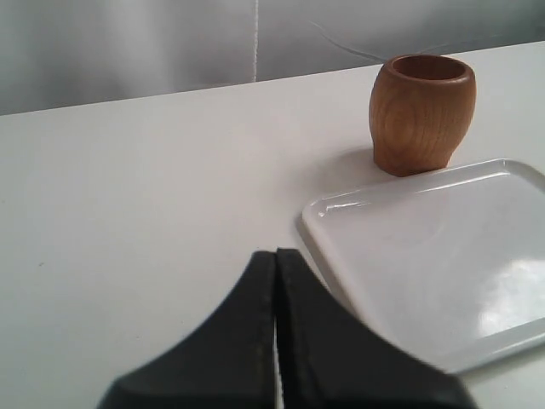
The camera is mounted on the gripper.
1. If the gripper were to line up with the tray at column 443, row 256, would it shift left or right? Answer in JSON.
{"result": "right"}
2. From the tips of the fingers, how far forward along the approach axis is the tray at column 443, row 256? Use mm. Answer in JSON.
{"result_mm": 191}
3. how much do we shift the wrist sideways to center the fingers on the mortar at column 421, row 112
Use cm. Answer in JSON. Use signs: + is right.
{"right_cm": 12.7}
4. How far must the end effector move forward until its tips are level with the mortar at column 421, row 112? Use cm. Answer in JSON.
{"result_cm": 25.8}
